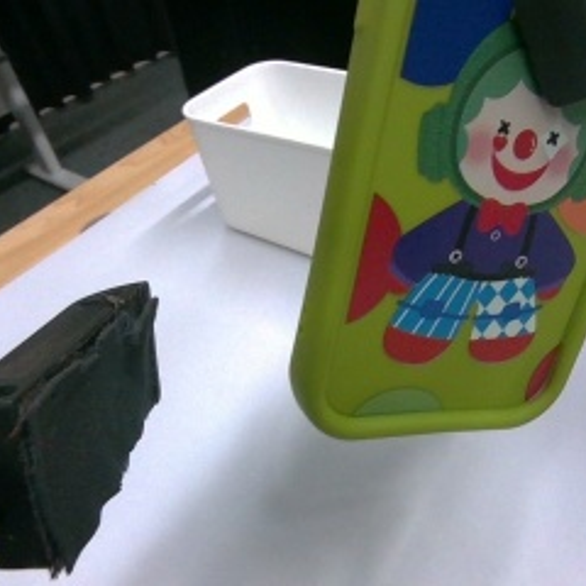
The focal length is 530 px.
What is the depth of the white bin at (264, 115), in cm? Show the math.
Real span ≈ 12.5 cm
Edges: (239, 228), (270, 62)
Span in pixels = √((270 - 239)² + (228 - 62)²) = 169 px
Depth = focal length · real span / span in pixels = 530 · 12.5 / 169 = 39.2 cm
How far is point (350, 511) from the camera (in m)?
0.240
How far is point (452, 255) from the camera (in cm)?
11.5
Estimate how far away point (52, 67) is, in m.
2.053
